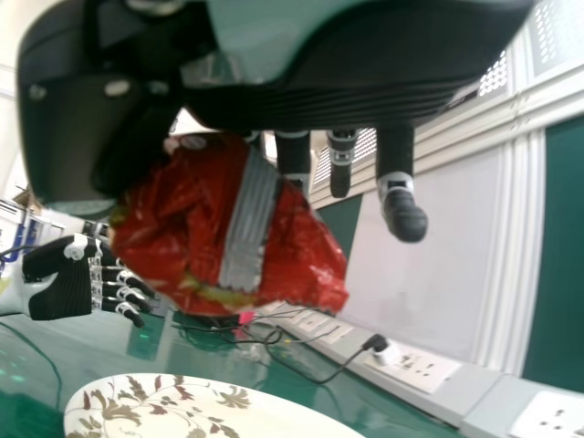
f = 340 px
Input: Would you say the black plug lies more than 1000 mm from where the camera is? True or false?
Output: False.
